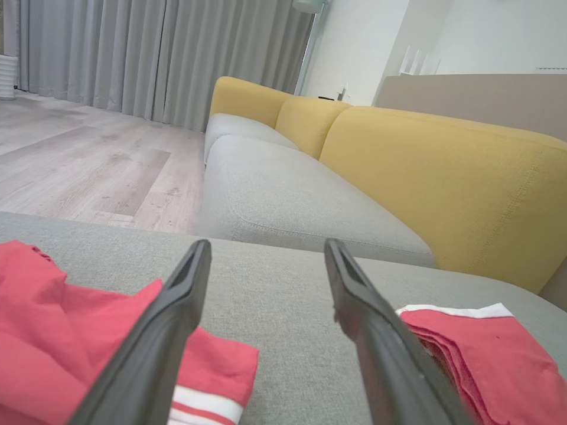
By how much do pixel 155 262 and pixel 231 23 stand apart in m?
3.471

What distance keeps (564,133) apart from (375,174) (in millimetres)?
545

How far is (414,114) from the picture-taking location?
111.2 centimetres

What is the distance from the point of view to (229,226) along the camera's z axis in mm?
596

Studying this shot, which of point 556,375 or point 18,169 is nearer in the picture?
point 556,375

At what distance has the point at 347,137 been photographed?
1.423 m

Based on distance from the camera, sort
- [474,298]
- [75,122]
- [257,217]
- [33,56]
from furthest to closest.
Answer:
[33,56] → [75,122] → [257,217] → [474,298]

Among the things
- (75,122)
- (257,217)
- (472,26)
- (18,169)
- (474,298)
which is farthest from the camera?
(75,122)

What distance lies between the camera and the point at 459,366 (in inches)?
8.81

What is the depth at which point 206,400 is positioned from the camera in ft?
0.470

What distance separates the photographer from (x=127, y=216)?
109.3cm

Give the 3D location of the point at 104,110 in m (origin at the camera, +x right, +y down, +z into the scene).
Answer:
(-1.890, -1.086, 2.958)

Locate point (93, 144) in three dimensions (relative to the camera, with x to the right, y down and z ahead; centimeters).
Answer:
(-122.2, -43.8, 179.5)

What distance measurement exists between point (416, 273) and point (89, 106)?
11.575 feet

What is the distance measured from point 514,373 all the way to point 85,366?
12.45 inches

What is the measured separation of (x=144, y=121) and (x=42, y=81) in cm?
110.0

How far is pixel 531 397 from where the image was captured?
0.701 feet

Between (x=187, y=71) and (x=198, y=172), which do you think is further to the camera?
(x=187, y=71)

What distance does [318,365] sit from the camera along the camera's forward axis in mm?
231

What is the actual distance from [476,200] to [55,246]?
840 millimetres

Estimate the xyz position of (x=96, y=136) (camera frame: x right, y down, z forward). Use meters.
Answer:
(-1.329, -0.543, 1.986)

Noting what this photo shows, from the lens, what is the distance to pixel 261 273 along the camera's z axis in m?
0.339

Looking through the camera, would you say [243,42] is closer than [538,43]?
No
